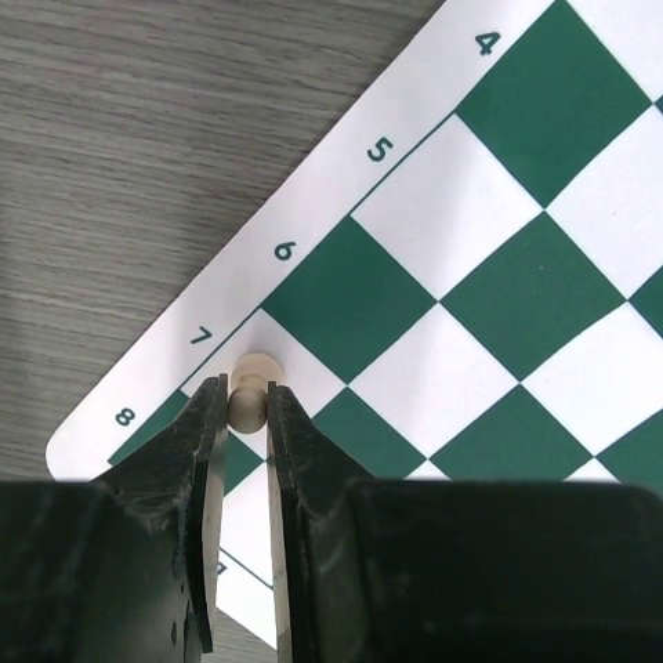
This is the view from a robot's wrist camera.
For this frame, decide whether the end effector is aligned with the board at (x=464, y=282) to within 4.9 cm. No
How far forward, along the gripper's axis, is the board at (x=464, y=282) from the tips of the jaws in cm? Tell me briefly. I'd say 2.8 cm.
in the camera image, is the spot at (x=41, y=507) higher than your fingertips No.
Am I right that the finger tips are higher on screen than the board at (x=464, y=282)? No.
